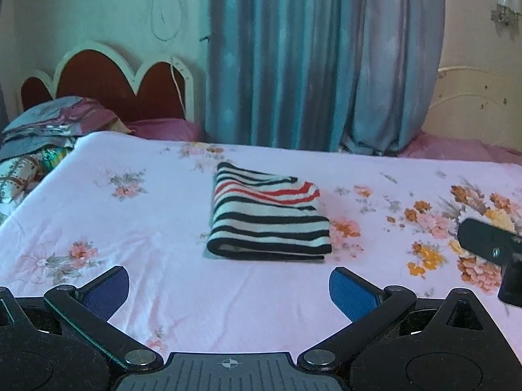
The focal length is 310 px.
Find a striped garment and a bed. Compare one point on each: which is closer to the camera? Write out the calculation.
Striped garment: pixel (267, 218), depth ~ 57.0 cm
Bed: pixel (165, 199), depth ~ 67.5 cm
Depths: 57.0 < 67.5
Closer: striped garment
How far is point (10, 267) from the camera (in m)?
0.455
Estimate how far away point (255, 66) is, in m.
1.695
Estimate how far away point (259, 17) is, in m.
1.545
